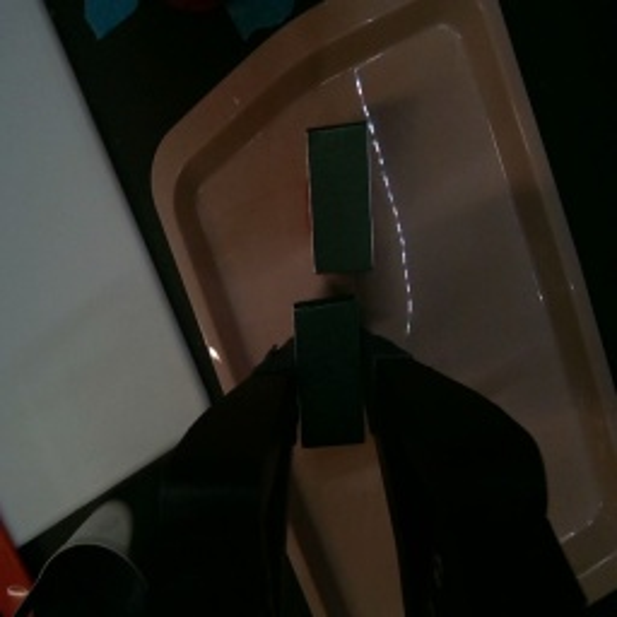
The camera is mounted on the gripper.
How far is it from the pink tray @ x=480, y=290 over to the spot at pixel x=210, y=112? 12.6 cm.
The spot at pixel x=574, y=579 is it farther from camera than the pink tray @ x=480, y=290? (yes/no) No.
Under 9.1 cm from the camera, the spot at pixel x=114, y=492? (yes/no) No.
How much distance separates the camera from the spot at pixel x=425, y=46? 15.4 cm.
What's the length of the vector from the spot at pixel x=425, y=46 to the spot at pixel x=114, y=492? 20.6 cm.
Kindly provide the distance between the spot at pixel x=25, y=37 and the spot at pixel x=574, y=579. 23.1 cm.
